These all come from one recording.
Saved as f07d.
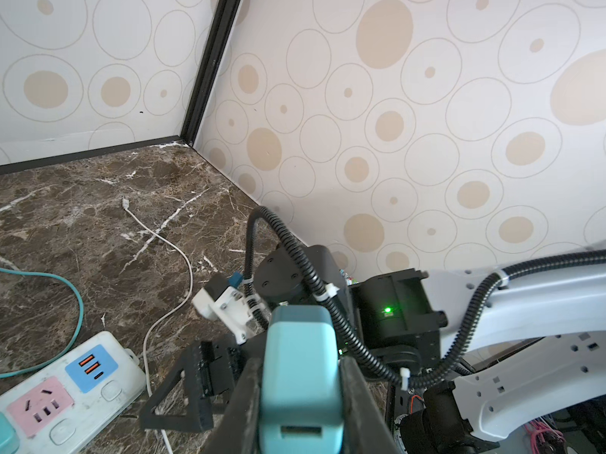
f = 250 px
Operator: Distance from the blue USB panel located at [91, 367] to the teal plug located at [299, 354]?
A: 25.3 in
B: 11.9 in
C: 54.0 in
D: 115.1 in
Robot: B
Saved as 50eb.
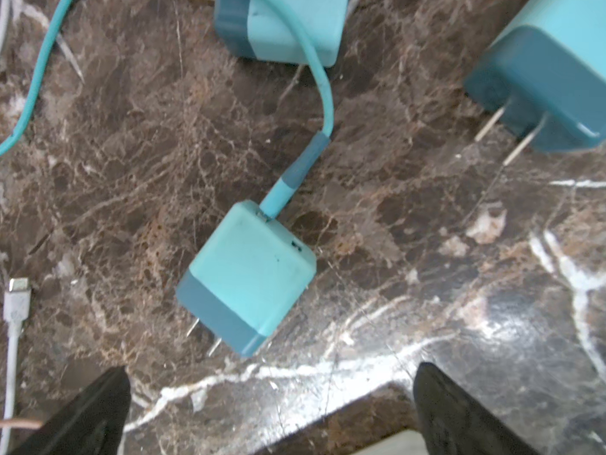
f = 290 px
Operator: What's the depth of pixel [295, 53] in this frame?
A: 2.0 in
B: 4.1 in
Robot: B
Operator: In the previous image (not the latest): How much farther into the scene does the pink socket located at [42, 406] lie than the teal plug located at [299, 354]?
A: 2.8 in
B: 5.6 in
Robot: B
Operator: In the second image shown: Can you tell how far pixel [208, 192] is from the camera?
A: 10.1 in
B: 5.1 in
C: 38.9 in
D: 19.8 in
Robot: B
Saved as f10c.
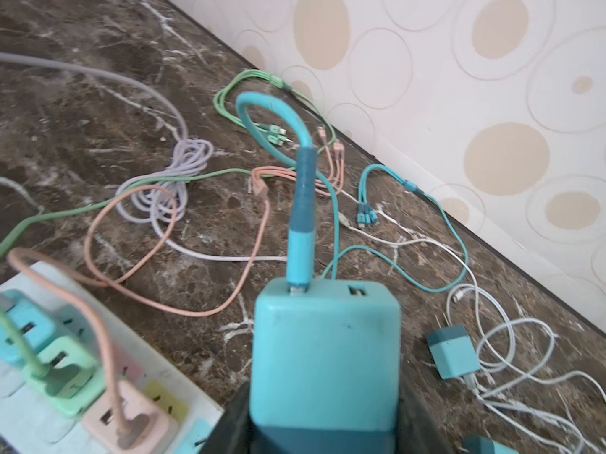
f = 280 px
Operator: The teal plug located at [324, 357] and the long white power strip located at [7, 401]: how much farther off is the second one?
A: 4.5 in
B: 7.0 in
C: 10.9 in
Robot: A
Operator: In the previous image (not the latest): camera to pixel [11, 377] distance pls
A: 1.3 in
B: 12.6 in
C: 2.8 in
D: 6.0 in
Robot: D
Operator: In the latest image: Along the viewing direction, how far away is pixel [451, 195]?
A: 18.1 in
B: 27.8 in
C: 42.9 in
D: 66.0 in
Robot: A
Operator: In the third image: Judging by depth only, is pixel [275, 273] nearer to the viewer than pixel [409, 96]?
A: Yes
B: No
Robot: A
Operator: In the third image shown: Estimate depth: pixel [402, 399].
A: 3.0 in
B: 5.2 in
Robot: A
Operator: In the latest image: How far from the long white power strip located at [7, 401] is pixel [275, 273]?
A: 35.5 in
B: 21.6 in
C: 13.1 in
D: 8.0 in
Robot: D
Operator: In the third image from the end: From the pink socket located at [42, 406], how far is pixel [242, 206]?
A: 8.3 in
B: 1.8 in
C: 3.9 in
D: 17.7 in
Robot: D
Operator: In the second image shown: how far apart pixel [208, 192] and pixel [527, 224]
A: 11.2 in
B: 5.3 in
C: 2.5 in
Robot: B
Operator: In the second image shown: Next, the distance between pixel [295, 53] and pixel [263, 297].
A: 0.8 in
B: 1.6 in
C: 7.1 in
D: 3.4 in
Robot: D
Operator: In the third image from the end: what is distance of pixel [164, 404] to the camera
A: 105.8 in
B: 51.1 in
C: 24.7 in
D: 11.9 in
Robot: D
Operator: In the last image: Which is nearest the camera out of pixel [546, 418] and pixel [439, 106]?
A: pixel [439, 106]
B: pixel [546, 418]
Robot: B
